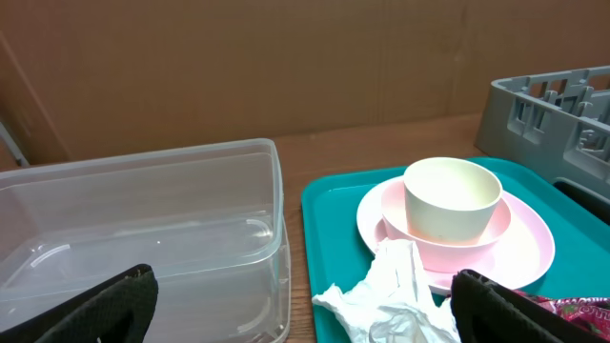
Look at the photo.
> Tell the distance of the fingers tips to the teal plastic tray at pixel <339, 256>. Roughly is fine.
9in.
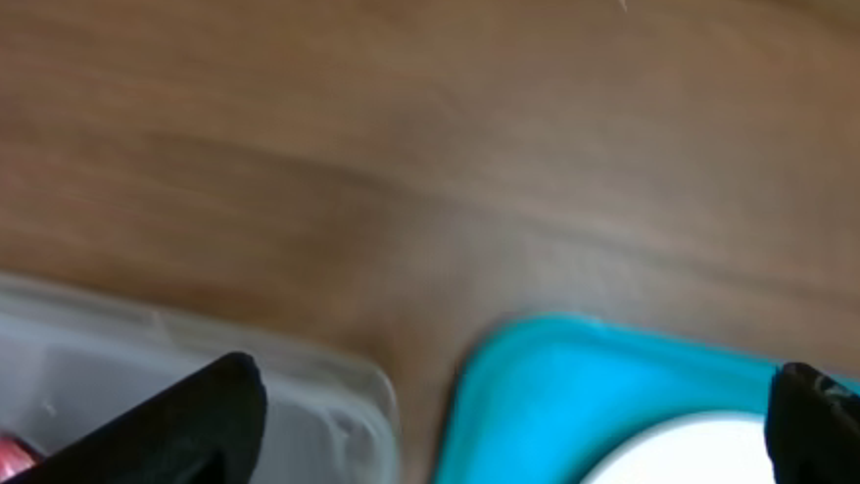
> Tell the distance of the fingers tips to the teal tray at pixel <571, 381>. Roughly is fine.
9in.
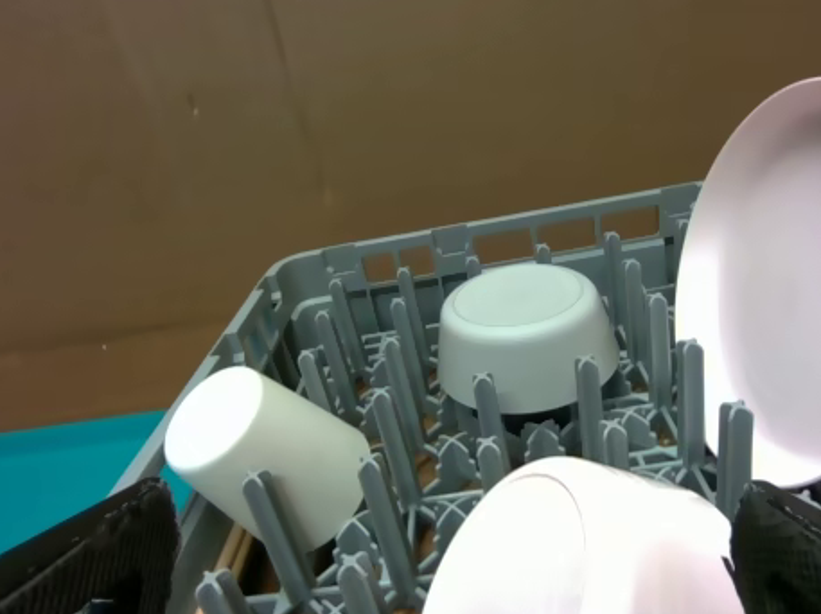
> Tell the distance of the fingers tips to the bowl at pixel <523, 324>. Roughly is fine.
9in.
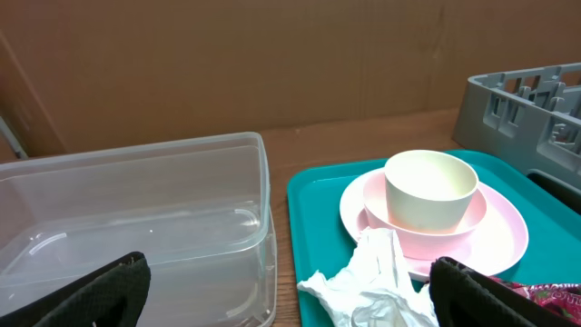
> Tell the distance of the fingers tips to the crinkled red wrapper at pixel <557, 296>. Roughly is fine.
9in.
